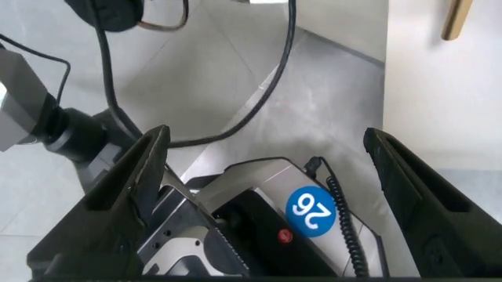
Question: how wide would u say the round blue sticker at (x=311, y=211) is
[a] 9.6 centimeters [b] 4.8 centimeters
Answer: a

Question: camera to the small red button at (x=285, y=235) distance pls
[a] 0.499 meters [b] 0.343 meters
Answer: a

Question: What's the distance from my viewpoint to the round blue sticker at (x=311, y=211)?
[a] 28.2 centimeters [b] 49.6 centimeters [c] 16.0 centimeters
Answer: b

